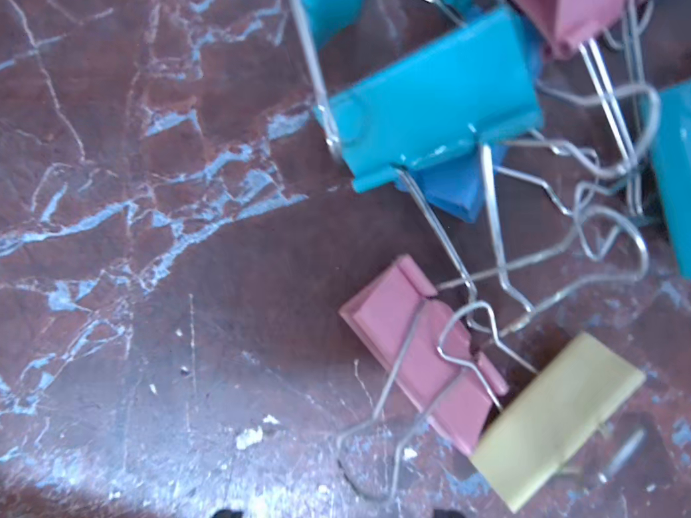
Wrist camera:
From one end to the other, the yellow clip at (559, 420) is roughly 5.0 cm.
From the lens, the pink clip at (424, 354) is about 13.2 cm away.
